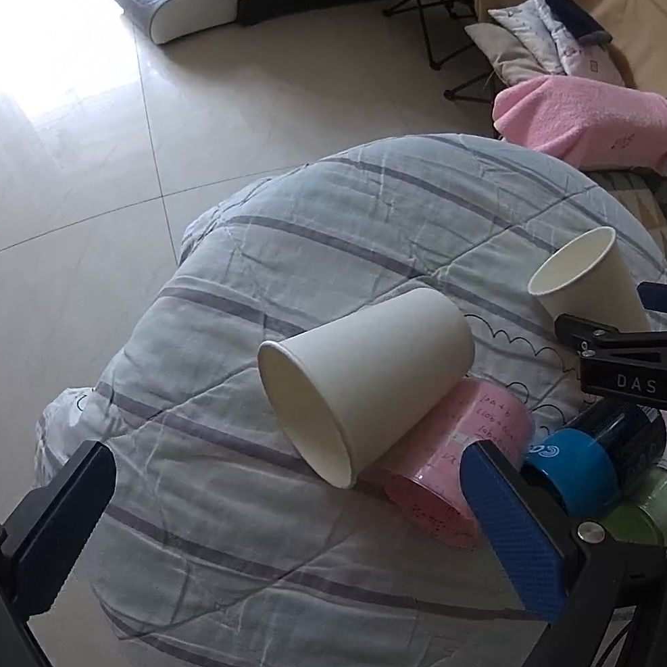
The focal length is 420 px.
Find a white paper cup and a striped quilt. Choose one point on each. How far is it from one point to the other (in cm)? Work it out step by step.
White paper cup: at (352, 384), depth ≈ 15.5 cm
Striped quilt: at (277, 606), depth ≈ 18.5 cm
Gap across the image ≈ 13.1 cm
Depth gap = 18.5 - 15.5 = 3.0 cm
Straight-line distance = √(gap across the image² + depth gap²) = √(13.1² + 3.0²) = 13.4 cm
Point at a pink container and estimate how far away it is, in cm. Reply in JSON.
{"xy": [420, 469], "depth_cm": 16.1}
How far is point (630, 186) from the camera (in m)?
0.768
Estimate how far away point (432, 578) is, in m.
0.195
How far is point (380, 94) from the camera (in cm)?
124.6
